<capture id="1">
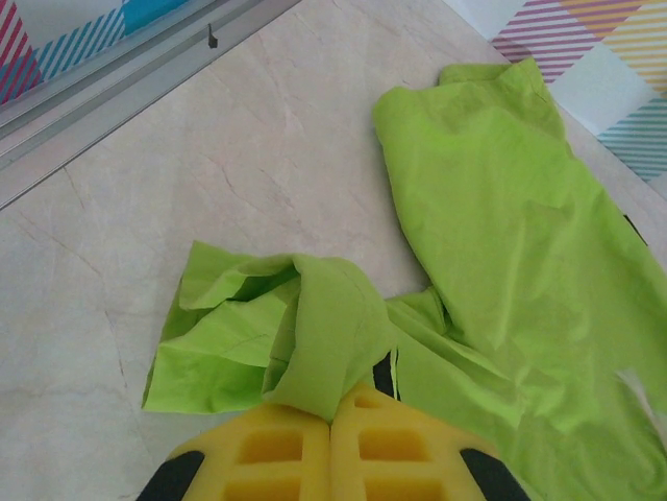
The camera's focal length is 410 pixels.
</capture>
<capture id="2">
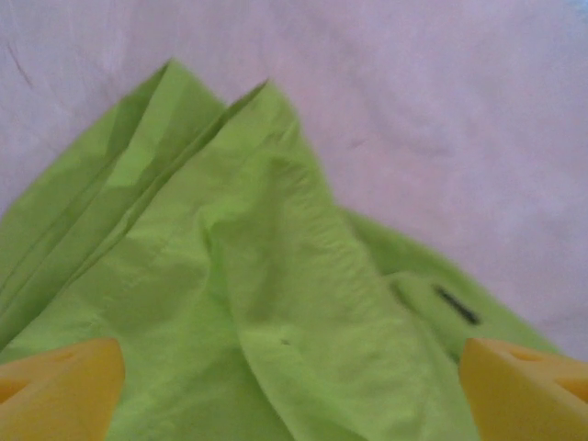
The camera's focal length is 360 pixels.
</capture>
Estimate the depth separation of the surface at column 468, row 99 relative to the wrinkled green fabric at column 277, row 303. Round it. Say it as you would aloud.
eleven centimetres

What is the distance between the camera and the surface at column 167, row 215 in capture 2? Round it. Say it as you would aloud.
eighteen centimetres

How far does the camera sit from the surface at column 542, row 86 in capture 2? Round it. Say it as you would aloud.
thirty-two centimetres

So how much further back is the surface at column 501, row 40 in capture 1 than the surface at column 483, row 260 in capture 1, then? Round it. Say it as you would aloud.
thirteen centimetres

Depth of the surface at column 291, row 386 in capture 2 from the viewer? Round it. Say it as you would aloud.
nineteen centimetres

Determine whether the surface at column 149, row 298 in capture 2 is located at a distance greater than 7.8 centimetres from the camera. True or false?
true

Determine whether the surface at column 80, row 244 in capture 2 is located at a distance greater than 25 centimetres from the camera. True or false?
false

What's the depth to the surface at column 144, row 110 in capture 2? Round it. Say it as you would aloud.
twenty centimetres

